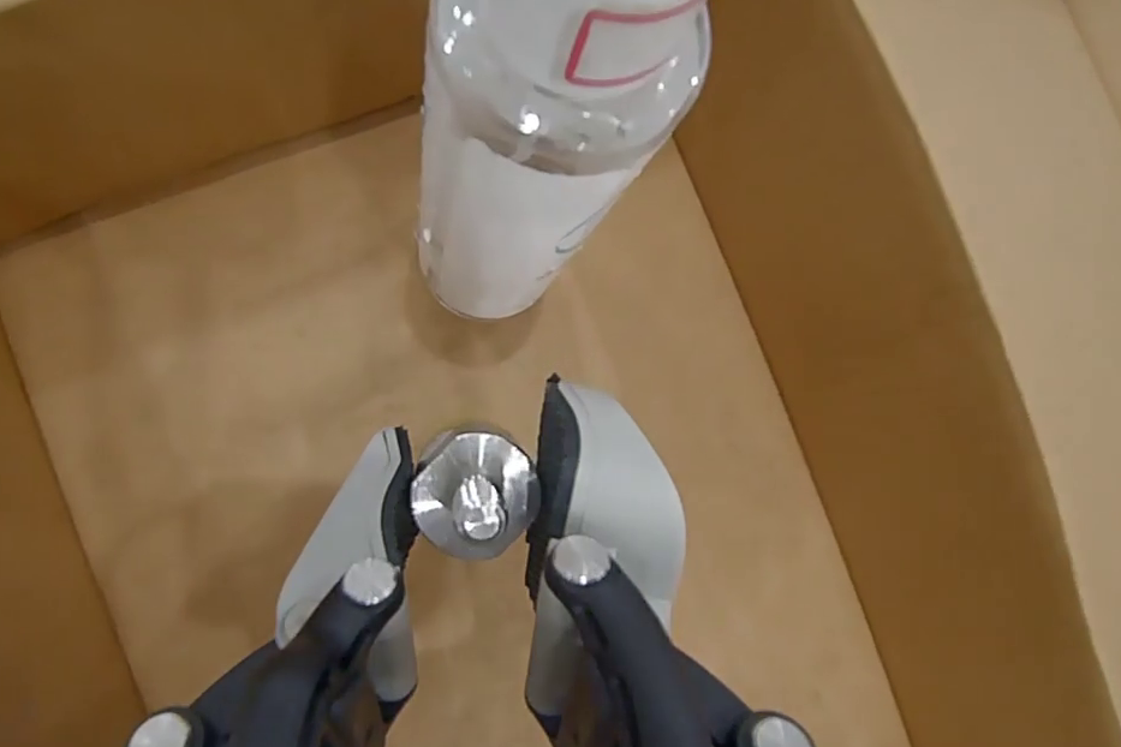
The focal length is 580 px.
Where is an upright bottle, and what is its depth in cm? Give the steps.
Pixel: (564, 120)
Opposite edges: (428, 22), (701, 90)
Size in pixels = √((701 − 428)² + (90 − 22)²) = 281 px
Actual size ≈ 3.9 cm
Depth = focal length × actual size / size in pixels = 580 × 3.9 / 281 = 8.0 cm
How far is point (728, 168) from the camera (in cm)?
16.2
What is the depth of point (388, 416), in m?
0.164
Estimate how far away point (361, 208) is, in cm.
16.6
